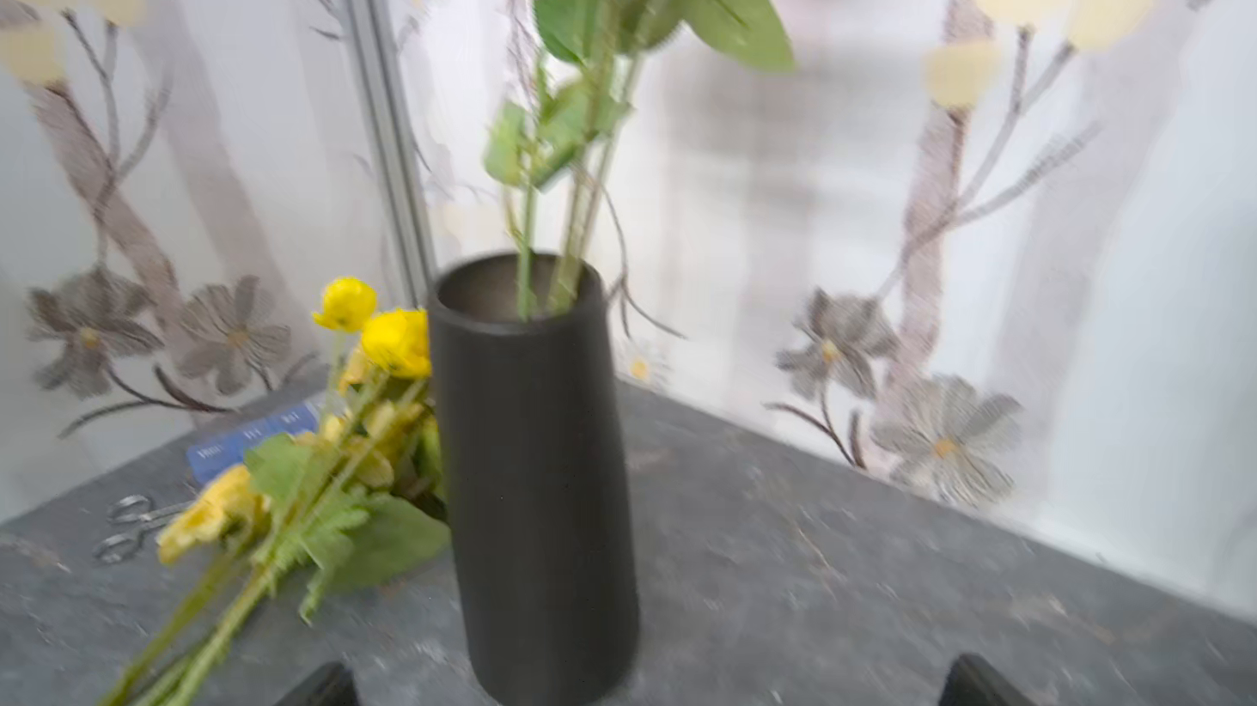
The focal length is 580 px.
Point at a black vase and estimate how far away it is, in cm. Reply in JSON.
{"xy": [521, 374], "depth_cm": 21.1}
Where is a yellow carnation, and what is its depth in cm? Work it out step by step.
Position in the image: (396, 335)
Opposite edges: (396, 310), (396, 375)
Apparent span = 375 - 310 = 65 px
Actual span ≈ 4.6 cm
Distance = focal length × actual span / apparent span = 580 × 4.6 / 65 = 41.0 cm
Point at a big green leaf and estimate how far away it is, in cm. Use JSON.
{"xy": [728, 9], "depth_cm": 23.7}
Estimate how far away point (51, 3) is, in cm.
41.9
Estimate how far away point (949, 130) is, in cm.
37.8
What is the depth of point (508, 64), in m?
0.539
